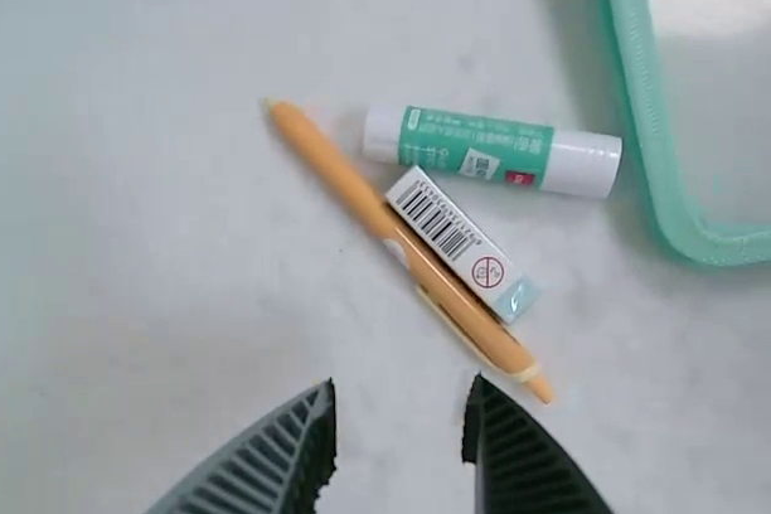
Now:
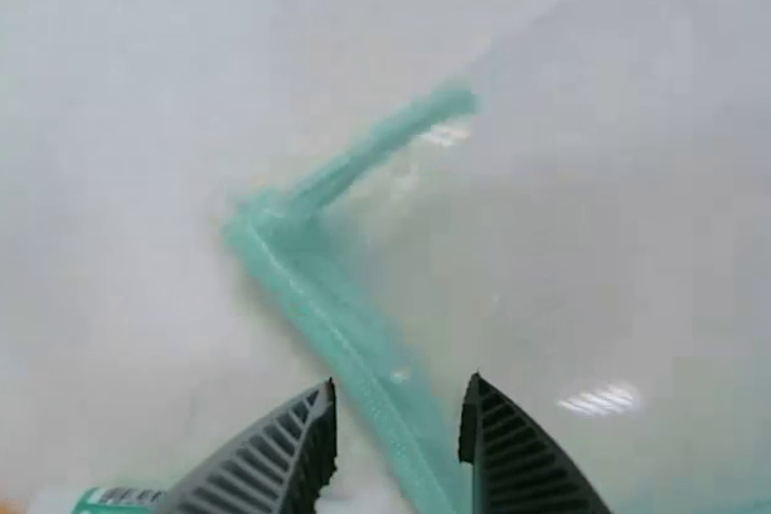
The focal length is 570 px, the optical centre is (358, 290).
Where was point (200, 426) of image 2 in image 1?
[483, 72]
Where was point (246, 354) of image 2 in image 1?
[533, 26]
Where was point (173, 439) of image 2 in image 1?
[459, 77]
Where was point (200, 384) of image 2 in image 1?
[494, 39]
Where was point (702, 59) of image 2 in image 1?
out of view
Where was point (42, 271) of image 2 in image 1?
out of view
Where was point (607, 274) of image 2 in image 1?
out of view
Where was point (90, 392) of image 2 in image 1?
[411, 28]
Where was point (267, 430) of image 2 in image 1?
on the gripper
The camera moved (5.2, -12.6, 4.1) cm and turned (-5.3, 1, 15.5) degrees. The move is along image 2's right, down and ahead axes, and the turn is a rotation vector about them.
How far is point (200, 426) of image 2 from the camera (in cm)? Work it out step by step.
Same point in image 1: (483, 72)
Lens distortion: small
Corrected for the turn = (483, 72) rotated by (5.3, -1, -15.5) degrees = (405, -15)
Disparity in y = -15 - 426 = -441 px
Pixels from centre = -15 - 290 = -305 px
Depth = (focal length * move down - pixels from centre * move ahead) / disparity = (570 * (-12.6) - (-305) * 4.1) / (-441) = (-7182 - (-1250.5)) / (-441) = -5931.5 / (-441) = 13.5 cm
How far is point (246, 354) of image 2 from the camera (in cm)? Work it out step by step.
Same point in image 1: (533, 26)
Lens distortion: small
Corrected for the turn = (533, 26) rotated by (5.3, -1, -15.5) degrees = (443, -78)
Disparity in y = -78 - 354 = -432 px
Pixels from centre = -78 - 290 = -368 px
Depth = (focal length * move down - pixels from centre * move ahead) / disparity = (570 * (-12.6) - (-368) * 4.1) / (-432) = (-7182 - (-1508.8)) / (-432) = -5673.2 / (-432) = 13.1 cm
